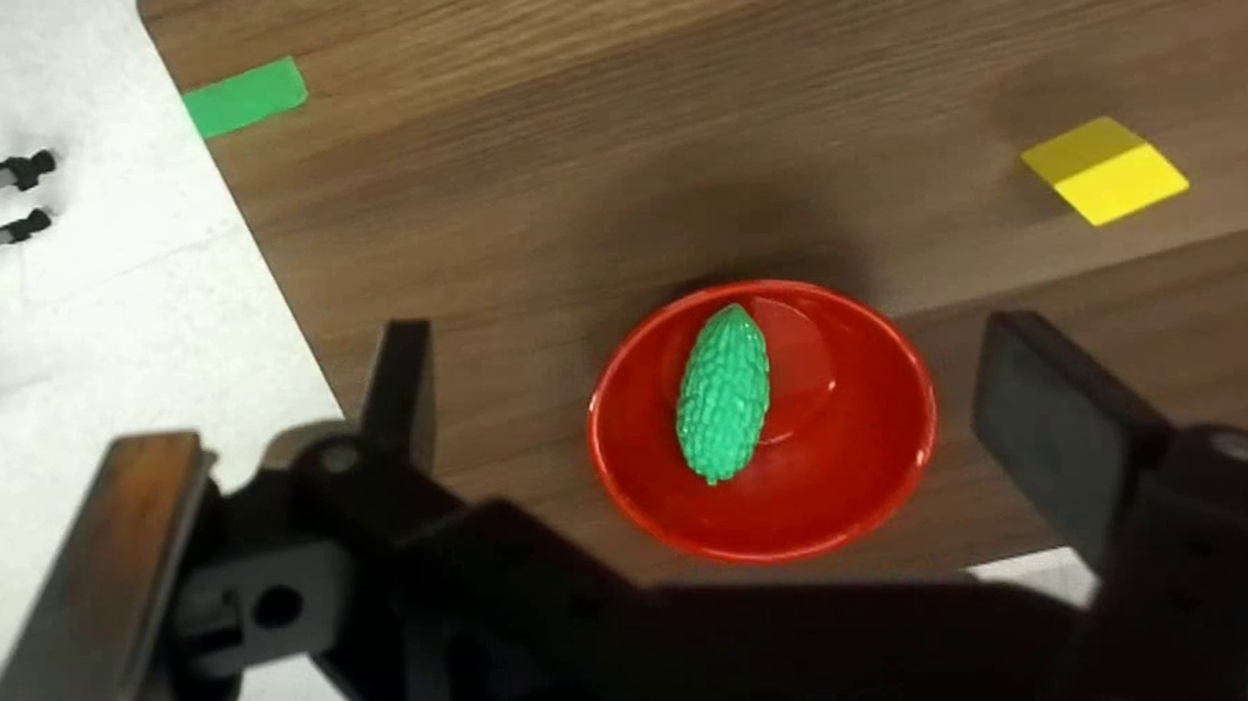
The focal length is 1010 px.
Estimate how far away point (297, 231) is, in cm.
51.0
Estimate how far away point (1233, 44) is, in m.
0.437
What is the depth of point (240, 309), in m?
1.331
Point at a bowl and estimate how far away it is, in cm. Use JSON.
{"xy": [832, 475], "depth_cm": 52.0}
